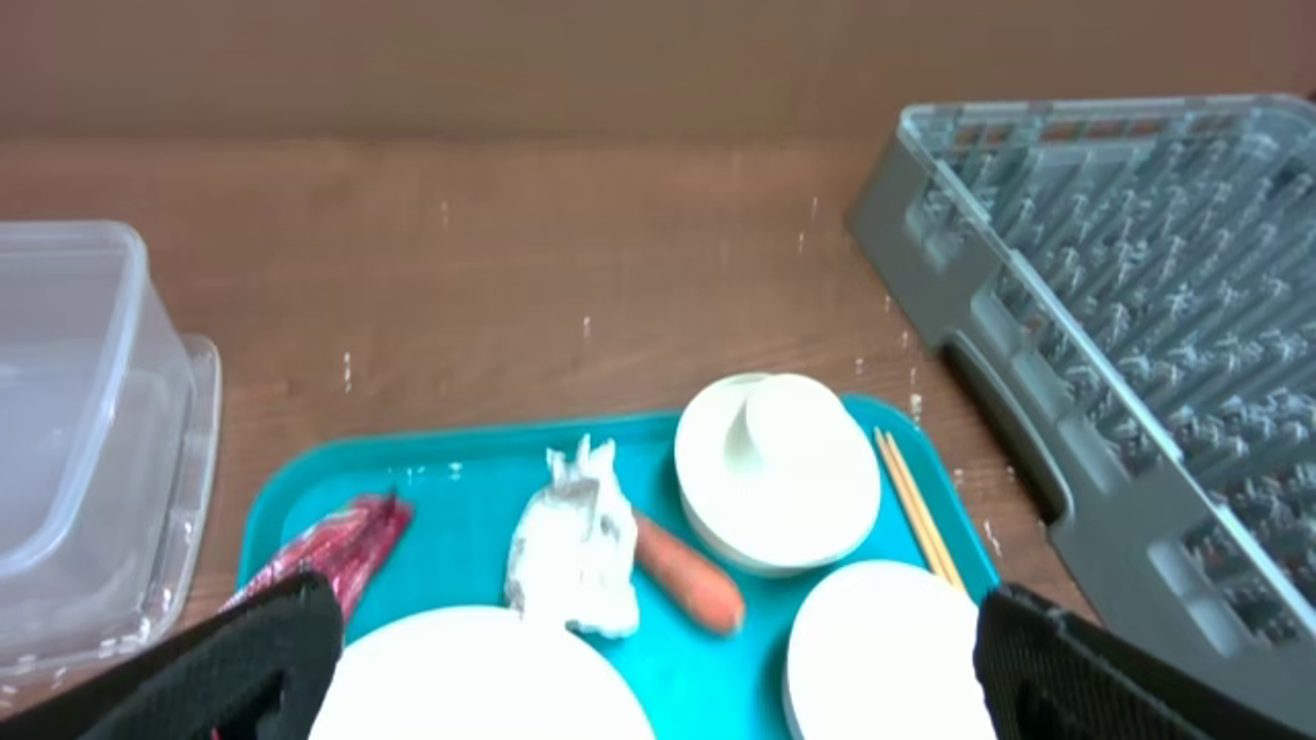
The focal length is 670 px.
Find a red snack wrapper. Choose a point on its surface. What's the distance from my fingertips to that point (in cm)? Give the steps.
Where the fingertips would meet: at (653, 607), depth: about 9.5 cm
Red snack wrapper: at (340, 547), depth: about 33.4 cm
Forward = object depth - fingertip depth = 33.4 - 9.5 = 23.9 cm
Right of the fingertips: about -16.0 cm
Down from the fingertips: about 5.5 cm
Straight-line distance = sqrt(forward^2 + right^2 + down^2) = sqrt(23.9^2 + (-16.0)^2 + 5.5^2) = 29.3 cm
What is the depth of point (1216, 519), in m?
0.341
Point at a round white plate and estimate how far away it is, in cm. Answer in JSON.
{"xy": [463, 675], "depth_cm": 31.9}
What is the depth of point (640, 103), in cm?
59.9
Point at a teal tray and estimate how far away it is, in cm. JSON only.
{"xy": [467, 473], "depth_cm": 39.6}
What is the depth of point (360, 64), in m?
0.518
